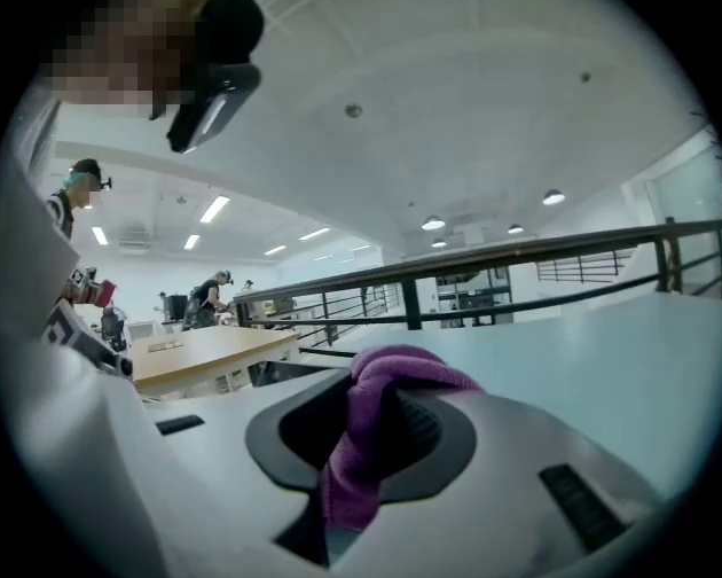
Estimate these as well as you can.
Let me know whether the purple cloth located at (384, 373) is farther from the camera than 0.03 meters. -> Yes.
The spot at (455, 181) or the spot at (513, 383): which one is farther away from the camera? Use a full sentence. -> Between the spot at (455, 181) and the spot at (513, 383), the greater distance from the camera belongs to the spot at (455, 181).
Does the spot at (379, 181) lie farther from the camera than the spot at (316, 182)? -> Yes.
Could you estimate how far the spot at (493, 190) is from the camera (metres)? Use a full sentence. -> The image puts the spot at (493, 190) at a depth of 3.13 meters.
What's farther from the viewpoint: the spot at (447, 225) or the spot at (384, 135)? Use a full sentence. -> When the spot at (447, 225) and the spot at (384, 135) are compared by camera distance, the farther is the spot at (447, 225).
